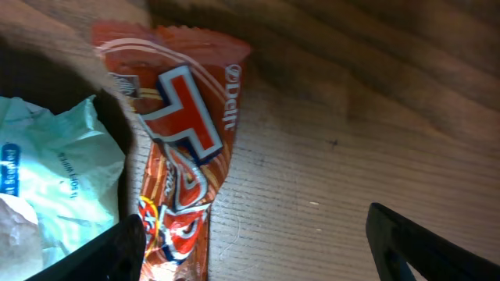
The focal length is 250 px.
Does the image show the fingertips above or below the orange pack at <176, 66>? below
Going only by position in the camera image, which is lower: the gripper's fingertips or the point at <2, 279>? the point at <2, 279>
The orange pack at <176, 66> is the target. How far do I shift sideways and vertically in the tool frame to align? 2.5 centimetres to the left, 5.8 centimetres up
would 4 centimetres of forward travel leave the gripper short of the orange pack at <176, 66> no
